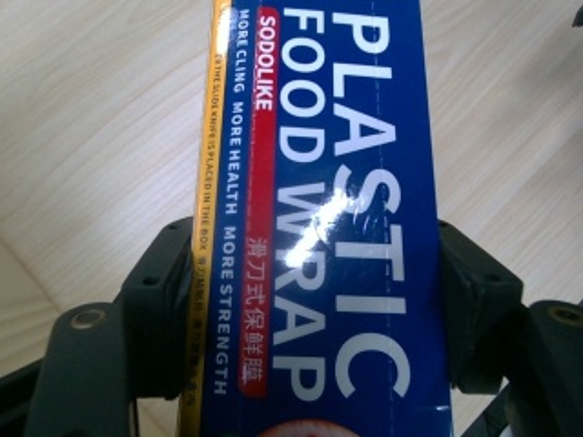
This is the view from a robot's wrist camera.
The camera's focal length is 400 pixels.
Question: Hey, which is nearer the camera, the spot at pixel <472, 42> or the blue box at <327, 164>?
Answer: blue box at <327, 164>

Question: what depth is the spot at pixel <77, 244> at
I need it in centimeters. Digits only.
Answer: 27.6

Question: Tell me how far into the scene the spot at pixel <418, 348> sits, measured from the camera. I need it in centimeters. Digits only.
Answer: 8.2

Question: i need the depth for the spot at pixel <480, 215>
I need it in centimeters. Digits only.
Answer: 34.5

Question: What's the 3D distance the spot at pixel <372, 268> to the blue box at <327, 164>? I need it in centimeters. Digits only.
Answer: 2.6

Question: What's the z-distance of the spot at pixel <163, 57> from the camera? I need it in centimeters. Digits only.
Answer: 29.8

